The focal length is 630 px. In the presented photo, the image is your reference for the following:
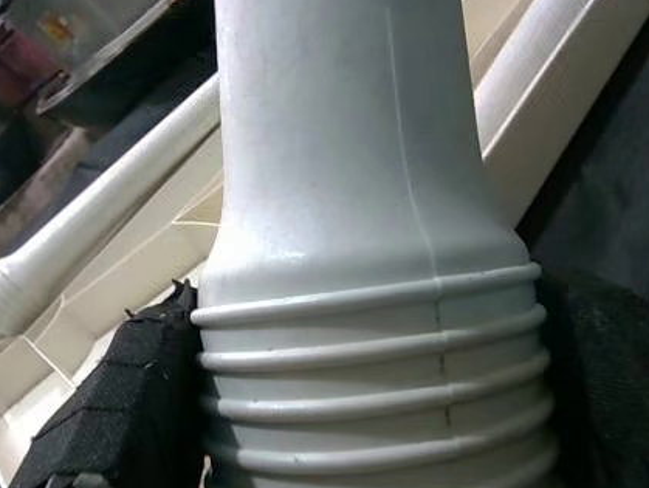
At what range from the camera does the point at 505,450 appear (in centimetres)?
7.3

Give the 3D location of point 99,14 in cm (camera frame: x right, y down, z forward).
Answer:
(-29.5, -30.1, 82.2)

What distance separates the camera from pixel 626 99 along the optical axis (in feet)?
0.797

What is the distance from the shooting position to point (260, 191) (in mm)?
84

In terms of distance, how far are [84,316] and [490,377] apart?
376 mm

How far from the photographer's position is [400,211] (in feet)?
0.252

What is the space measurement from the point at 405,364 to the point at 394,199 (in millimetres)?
20

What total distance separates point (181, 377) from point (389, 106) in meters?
0.044

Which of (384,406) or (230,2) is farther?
(230,2)

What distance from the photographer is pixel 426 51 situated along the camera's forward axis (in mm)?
84

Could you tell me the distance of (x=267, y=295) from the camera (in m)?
0.076

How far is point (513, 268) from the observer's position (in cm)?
7.6

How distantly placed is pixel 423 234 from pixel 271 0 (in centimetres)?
3.8

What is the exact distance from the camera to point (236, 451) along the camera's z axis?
7.6 cm

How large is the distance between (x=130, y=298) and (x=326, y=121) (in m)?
0.345

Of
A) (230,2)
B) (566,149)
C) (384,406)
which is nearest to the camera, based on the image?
(384,406)

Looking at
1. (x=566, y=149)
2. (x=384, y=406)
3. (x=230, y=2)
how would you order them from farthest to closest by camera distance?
(x=566, y=149) > (x=230, y=2) > (x=384, y=406)

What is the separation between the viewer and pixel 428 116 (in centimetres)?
8.3

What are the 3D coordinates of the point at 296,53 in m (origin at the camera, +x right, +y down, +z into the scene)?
(-0.004, -0.025, 0.083)

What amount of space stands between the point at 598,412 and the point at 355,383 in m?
0.027

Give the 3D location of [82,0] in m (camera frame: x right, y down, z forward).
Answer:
(-0.313, -0.315, 0.812)

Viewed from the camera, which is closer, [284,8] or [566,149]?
[284,8]

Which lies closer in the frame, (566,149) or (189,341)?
(189,341)
